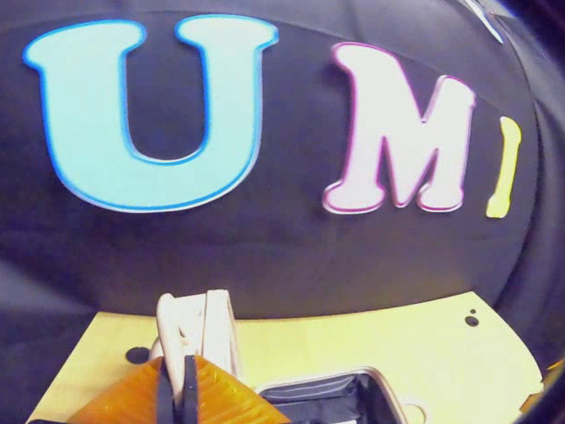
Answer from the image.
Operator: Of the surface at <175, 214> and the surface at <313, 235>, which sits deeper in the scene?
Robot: the surface at <313, 235>
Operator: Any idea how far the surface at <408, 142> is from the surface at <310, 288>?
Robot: 14.1 inches
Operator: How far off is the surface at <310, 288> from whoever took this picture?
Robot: 21.8 inches
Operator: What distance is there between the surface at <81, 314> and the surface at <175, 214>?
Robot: 15.6 inches
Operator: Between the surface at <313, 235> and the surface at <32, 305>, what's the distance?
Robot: 23.2 inches
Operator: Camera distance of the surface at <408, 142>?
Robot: 17.9 inches
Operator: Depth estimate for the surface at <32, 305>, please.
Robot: 15.3 inches
